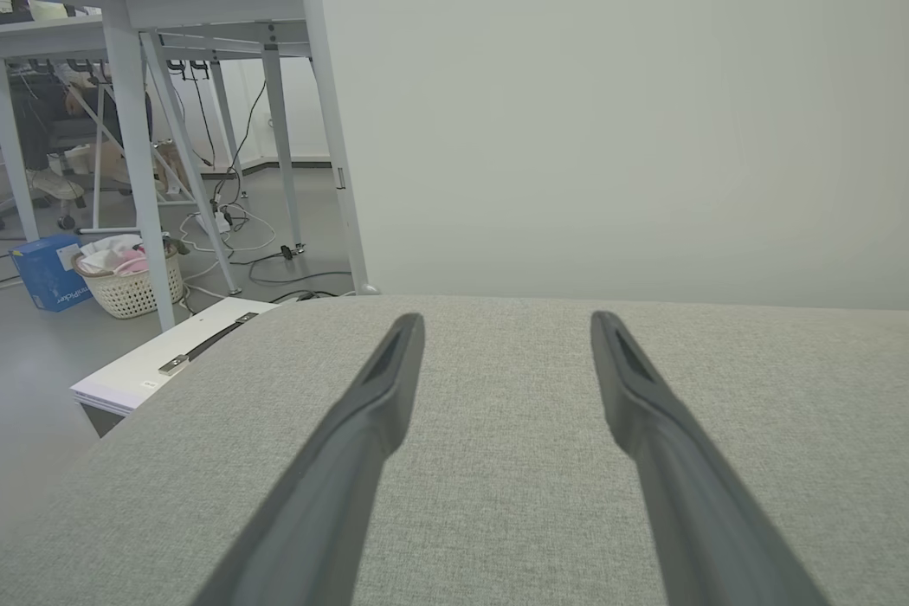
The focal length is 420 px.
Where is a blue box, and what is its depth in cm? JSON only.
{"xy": [45, 256], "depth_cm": 123.6}
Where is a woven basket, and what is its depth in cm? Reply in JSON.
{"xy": [122, 291], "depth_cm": 118.2}
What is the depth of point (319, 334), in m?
0.428
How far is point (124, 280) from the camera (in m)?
1.166
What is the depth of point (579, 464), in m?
0.267
